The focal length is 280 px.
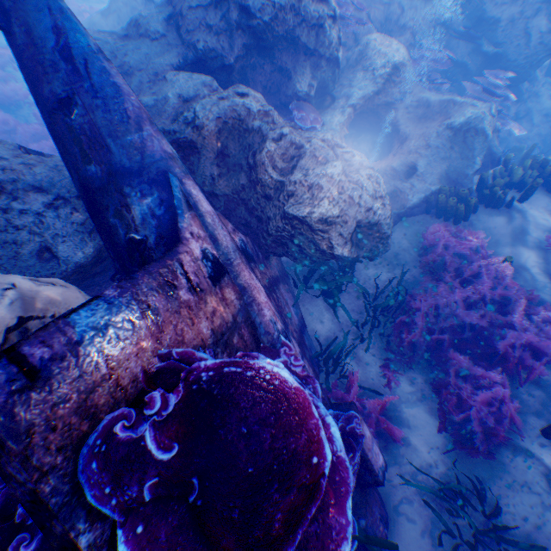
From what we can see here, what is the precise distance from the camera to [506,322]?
482 cm

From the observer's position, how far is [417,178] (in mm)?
6516

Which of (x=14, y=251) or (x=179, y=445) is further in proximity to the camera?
(x=14, y=251)

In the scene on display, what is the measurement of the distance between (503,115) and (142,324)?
11.3 m

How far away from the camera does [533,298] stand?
511 centimetres

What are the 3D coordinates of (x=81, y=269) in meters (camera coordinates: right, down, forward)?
(-2.76, -0.09, 3.91)

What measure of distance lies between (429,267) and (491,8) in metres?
8.68

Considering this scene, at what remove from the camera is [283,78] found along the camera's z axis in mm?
6215

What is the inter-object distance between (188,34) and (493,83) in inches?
335

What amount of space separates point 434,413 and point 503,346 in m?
1.59

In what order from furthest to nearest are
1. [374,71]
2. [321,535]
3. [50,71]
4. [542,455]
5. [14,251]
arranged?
[374,71] > [542,455] > [14,251] > [50,71] > [321,535]

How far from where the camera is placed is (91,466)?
4.54ft

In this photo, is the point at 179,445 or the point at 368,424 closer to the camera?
the point at 179,445

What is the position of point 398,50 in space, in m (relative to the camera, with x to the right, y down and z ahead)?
(3.00, -5.50, 6.73)

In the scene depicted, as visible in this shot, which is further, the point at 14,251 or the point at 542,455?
the point at 542,455

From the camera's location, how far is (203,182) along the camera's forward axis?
4.31 meters

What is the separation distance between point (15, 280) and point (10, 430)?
2.08 metres

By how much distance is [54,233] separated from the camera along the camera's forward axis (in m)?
3.64

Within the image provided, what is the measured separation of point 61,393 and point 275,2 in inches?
258

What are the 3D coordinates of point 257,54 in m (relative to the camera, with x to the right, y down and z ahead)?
(-0.37, -4.59, 5.73)

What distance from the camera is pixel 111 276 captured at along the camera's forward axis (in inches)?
151

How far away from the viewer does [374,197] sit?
12.7 feet

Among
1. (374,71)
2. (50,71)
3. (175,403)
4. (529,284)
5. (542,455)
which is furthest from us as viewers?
(374,71)
